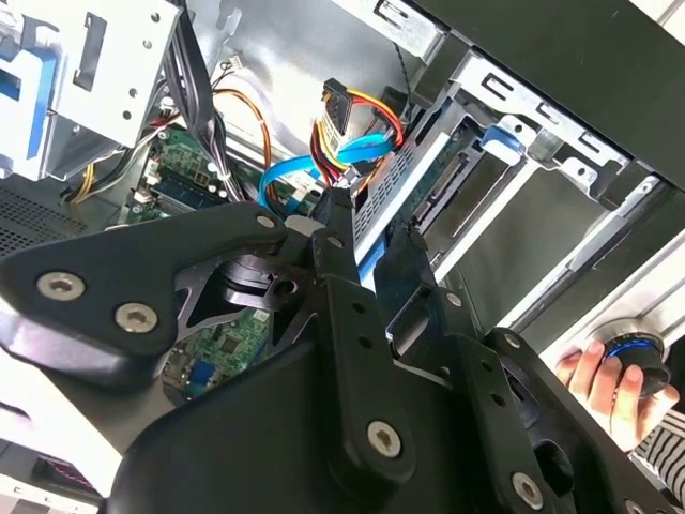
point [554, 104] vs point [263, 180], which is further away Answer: Point [263, 180].
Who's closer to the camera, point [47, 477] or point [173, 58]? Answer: Point [173, 58].
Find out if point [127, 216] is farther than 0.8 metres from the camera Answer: Nope.
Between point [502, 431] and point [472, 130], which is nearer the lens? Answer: Point [502, 431].
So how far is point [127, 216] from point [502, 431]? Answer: Around 0.360 metres.
